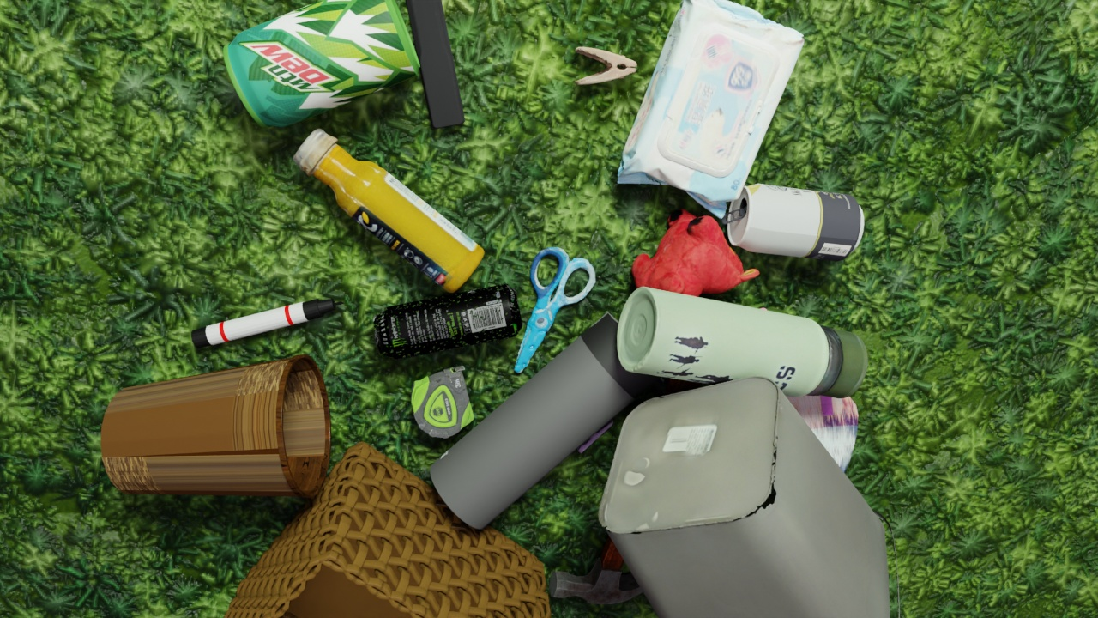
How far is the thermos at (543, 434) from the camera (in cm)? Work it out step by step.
Edges: (442, 501), (617, 354)
True size across the line of sight ≈ 22.6 cm
Apparent size = √((617 - 442)² + (501 - 354)²) = 229 px
Focal length ≈ 790 px
Distance from the camera = focal length × true size / apparent size = 790 × 22.6 / 229 = 78.0 cm
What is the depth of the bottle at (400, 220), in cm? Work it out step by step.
Edges: (303, 142), (470, 276)
True size across the line of sight ≈ 19.7 cm
Apparent size = √((470 - 303)² + (276 - 142)²) = 214 px
Distance from the camera = focal length × true size / apparent size = 790 × 19.7 / 214 = 72.7 cm
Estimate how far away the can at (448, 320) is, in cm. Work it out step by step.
Edges: (373, 336), (519, 307)
True size across the line of sight ≈ 14.2 cm
Apparent size = √((519 - 373)² + (336 - 307)²) = 149 px
Distance from the camera = focal length × true size / apparent size = 790 × 14.2 / 149 = 75.3 cm
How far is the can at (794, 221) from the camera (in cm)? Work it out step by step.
Edges: (726, 214), (863, 231)
True size across the line of sight ≈ 13.2 cm
Apparent size = √((863 - 726)² + (231 - 214)²) = 138 px
Distance from the camera = focal length × true size / apparent size = 790 × 13.2 / 138 = 75.6 cm
